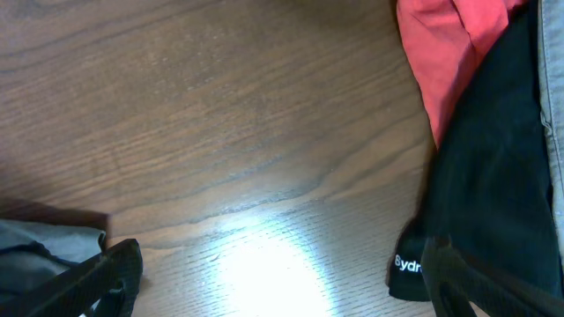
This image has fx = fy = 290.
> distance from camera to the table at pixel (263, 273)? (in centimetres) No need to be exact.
Around 27 centimetres.
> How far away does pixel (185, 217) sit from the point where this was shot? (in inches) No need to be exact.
Pixel (185, 217) sits about 10 inches away.
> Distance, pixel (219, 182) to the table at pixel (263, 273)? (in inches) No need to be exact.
It's about 4 inches.
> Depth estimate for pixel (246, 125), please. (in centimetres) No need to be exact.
Looks like 25 centimetres.
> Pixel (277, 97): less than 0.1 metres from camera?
No.
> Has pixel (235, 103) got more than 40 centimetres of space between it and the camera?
No.
